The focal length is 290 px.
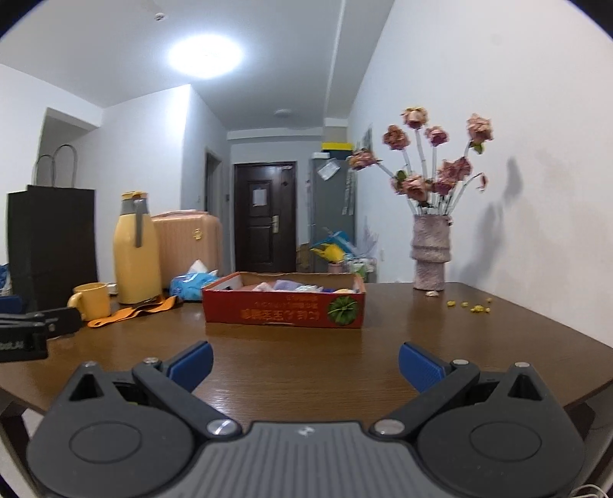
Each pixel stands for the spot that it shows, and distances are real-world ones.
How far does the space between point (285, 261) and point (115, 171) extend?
3.312 metres

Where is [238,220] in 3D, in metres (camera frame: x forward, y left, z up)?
(5.083, 1.275, 1.033)

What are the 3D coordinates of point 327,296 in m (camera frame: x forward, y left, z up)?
(0.534, -0.037, -0.038)

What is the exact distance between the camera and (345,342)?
48.0 cm

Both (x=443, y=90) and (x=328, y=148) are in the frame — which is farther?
(x=328, y=148)

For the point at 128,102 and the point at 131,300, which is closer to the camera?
the point at 131,300

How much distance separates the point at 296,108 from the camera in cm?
371.6

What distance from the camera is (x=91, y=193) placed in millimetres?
592

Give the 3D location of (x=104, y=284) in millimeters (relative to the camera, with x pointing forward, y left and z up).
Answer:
(584, 509, -21)

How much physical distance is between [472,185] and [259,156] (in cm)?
465.8

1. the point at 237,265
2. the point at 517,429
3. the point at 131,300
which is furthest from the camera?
the point at 237,265

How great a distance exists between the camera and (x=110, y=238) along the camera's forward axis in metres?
2.866

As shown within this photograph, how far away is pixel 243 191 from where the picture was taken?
196.88 inches

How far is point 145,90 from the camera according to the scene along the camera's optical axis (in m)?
2.508

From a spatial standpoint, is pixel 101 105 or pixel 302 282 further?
pixel 101 105

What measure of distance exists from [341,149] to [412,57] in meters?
2.171

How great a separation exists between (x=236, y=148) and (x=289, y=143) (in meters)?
1.007

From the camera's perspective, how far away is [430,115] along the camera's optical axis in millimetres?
1143

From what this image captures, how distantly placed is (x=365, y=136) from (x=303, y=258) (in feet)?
8.386

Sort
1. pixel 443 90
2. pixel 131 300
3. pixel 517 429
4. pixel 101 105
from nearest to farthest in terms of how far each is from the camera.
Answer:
1. pixel 517 429
2. pixel 131 300
3. pixel 443 90
4. pixel 101 105

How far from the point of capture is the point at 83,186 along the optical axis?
2.740 meters

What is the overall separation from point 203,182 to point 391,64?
9.489 ft

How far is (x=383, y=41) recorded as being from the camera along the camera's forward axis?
1618mm
